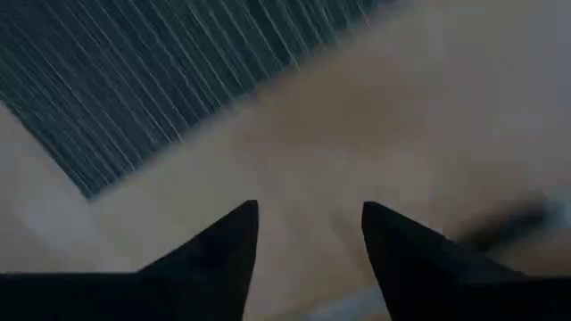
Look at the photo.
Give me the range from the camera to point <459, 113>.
0.131 meters
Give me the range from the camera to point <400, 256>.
0.077 meters
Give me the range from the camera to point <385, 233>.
0.084 meters
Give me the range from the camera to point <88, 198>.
0.183 meters
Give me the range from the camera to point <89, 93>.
0.159 meters
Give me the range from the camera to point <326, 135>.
0.145 meters
